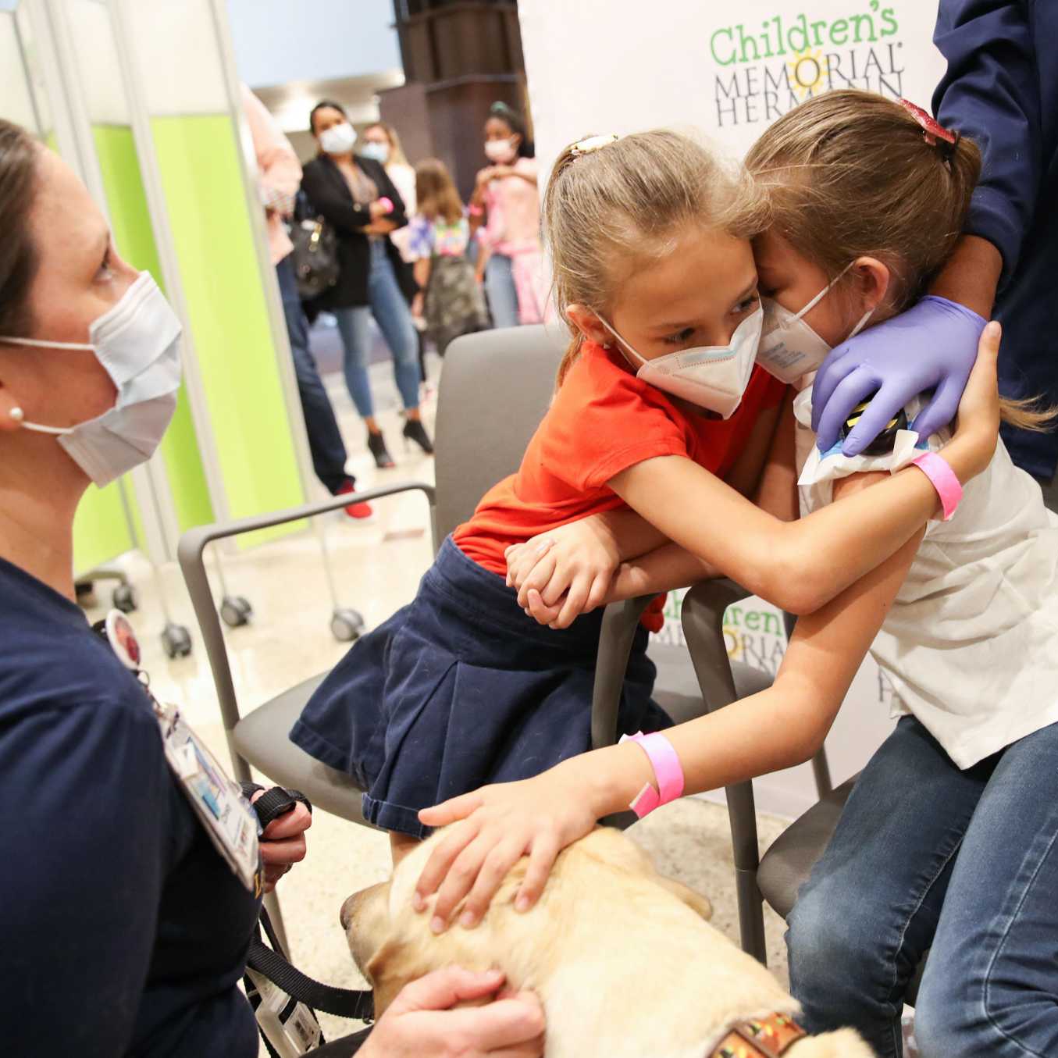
If you measured from the camera, would the white surgical mask near (134, 379) or the purple nitrile glove near (897, 372) be closer? Answer in JSON. Answer: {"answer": "white surgical mask"}
Does the purple nitrile glove near (897, 372) have a width larger than 6 cm? Answer in JSON. Answer: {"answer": true}
Any idea how far the purple nitrile glove near (897, 372) is from the white surgical mask near (134, 379)? I need it in cm. Answer in JSON. Answer: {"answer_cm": 55.5}
